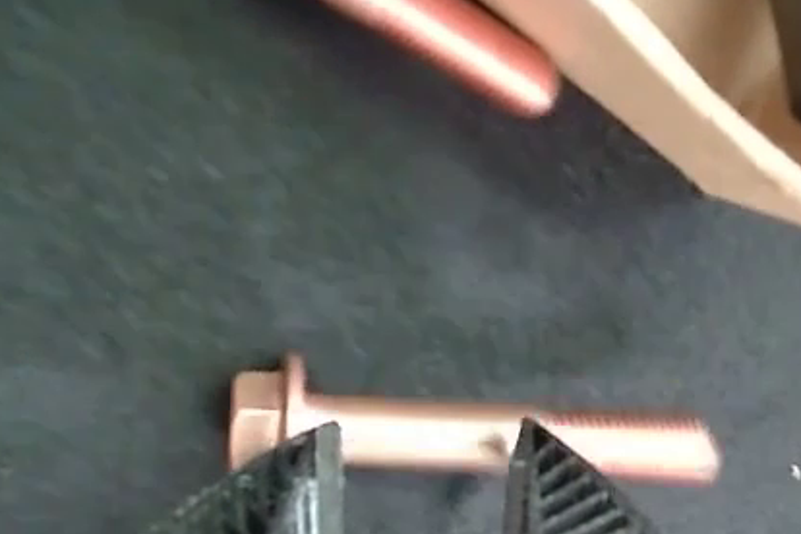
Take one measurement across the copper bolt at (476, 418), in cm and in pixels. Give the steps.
True size ≈ 7.9 cm
Endpoints: (231, 409), (707, 428)
Apparent size = √((707 − 231)² + (428 − 409)²) = 476 px
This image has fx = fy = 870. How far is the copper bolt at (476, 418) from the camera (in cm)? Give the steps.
Distance = focal length × true size ÷ apparent size = 870 × 7.9 ÷ 476 = 14.4 cm
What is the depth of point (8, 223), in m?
0.119
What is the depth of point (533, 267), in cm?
13.7
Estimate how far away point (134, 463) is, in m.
0.130
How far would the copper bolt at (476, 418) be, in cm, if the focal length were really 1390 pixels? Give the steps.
Distance = focal length × true size ÷ apparent size = 1390 × 7.9 ÷ 476 = 23.1 cm
